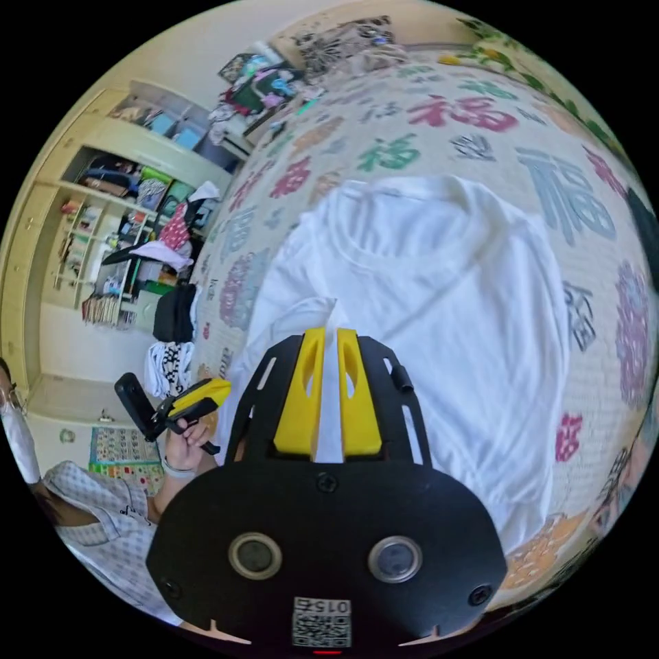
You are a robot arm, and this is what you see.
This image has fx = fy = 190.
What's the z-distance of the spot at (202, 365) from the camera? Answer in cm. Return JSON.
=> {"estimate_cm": 43.7}
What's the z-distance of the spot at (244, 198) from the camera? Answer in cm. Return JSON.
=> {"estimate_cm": 47.6}
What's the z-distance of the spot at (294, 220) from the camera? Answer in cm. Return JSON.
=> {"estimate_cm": 29.8}
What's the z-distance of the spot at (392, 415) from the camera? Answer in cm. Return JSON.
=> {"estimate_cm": 6.8}
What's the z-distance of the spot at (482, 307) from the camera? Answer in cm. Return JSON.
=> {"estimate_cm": 12.9}
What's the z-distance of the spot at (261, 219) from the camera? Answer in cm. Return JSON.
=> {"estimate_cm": 37.2}
